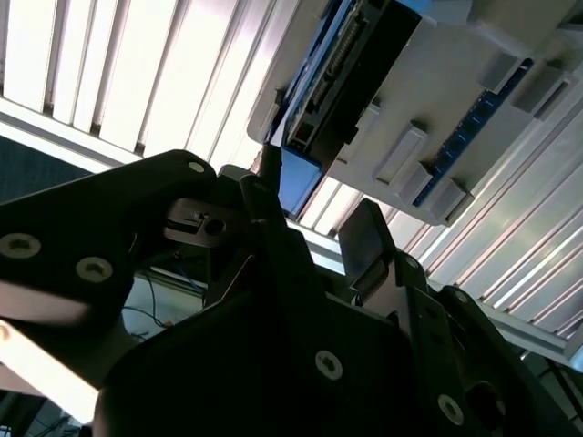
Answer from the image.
Quick one: pixel (x=128, y=18) or pixel (x=360, y=363), which is farther out from the camera?
A) pixel (x=128, y=18) B) pixel (x=360, y=363)
A
Give me the depth of pixel (x=185, y=312).
A) 1.389 metres B) 0.639 metres
A
What's the extra depth of pixel (x=67, y=154) beyond pixel (x=379, y=374)?
A) 0.130 metres B) 0.249 metres
B
How far is pixel (x=67, y=154) to pixel (x=185, y=312)?
A) 0.601 metres B) 0.310 metres C) 1.166 metres
C
Between pixel (x=360, y=363) and pixel (x=379, y=374), how far is it?
0.005 metres
please estimate depth for pixel (x=193, y=328)
A) 0.110 metres B) 0.180 metres C) 0.067 metres
C
